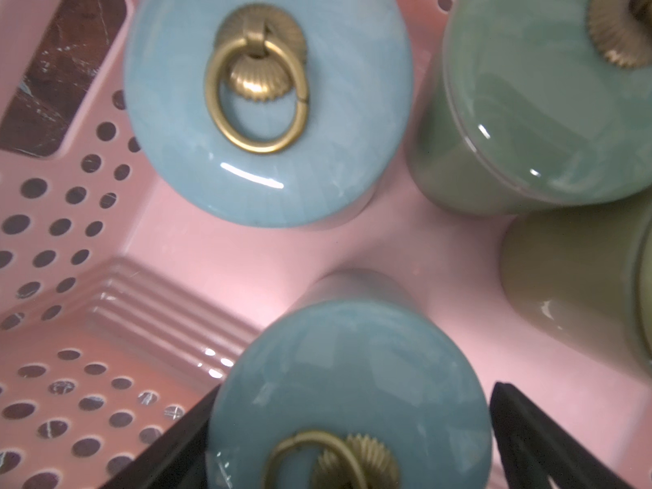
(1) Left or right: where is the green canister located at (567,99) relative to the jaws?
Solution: right
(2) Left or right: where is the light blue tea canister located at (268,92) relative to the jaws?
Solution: left
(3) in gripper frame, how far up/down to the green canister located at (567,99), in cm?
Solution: up 8.7 cm
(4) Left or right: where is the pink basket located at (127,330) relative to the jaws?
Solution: left
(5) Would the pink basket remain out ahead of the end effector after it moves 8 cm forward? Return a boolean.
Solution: false
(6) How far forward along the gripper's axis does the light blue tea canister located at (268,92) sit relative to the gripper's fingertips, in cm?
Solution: approximately 1.0 cm
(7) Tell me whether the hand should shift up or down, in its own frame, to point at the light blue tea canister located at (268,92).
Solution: up
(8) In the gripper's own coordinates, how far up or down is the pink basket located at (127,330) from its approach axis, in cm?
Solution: down 2.7 cm
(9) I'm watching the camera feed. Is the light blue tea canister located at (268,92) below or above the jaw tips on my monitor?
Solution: above
